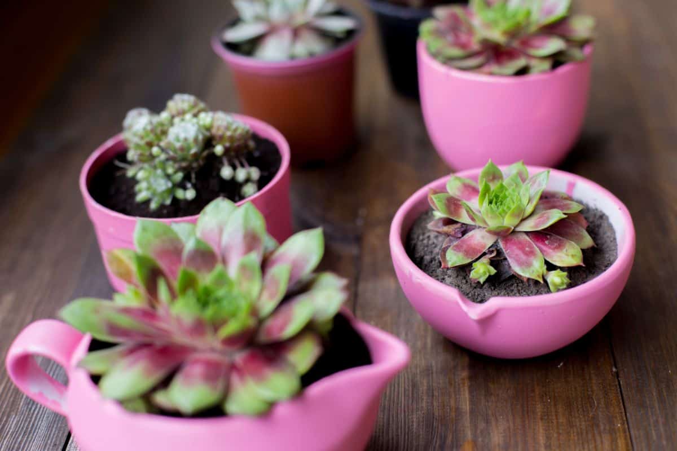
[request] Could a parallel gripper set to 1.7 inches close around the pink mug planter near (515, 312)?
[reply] No
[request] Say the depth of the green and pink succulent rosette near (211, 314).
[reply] 13.7 inches
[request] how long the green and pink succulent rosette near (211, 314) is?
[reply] 3.7 inches
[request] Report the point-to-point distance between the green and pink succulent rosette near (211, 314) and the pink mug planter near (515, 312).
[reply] 4.9 inches
